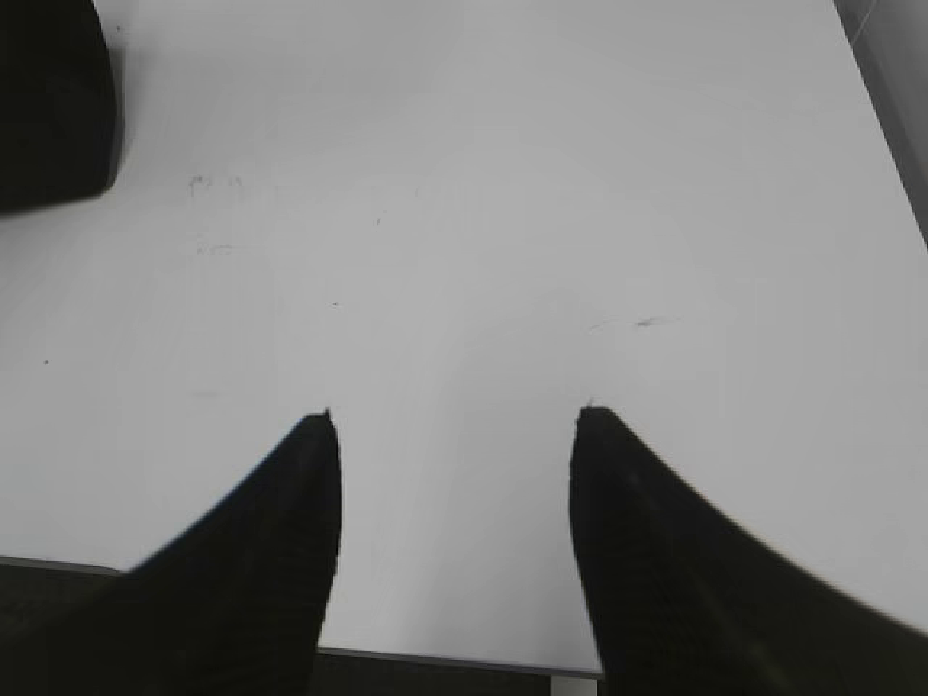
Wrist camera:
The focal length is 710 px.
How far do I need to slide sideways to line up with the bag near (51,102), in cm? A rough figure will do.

22 cm to the left

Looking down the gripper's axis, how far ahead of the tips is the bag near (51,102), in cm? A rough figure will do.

32 cm

